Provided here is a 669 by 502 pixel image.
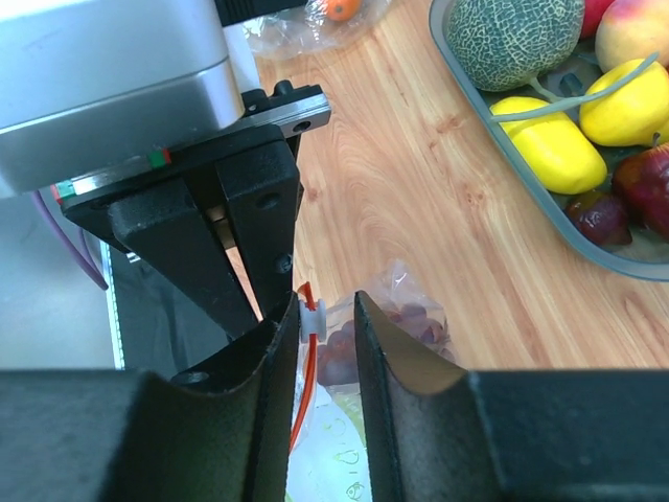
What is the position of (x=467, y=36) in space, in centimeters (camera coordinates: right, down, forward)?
(12.8, -19.7, 37.1)

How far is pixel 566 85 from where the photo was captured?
417 millimetres

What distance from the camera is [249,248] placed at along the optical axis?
0.13m

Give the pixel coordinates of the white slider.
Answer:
[310, 319]

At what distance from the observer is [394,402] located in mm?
60

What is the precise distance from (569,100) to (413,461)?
383mm

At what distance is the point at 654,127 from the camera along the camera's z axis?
1.112ft

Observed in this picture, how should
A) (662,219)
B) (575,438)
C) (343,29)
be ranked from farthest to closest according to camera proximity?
(343,29), (662,219), (575,438)

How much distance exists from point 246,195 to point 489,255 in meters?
0.34

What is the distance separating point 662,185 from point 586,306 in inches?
4.60

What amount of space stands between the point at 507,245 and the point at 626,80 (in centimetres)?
16.6

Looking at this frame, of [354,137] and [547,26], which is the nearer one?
[547,26]

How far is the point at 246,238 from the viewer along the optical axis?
0.13m

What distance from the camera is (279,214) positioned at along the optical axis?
125mm

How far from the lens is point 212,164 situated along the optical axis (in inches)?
4.33

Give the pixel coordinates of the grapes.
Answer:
[413,319]

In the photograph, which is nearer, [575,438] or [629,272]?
[575,438]

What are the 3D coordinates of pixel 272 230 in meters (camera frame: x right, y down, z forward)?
(-0.018, -0.006, 0.130)

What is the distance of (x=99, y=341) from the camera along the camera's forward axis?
1.452 ft
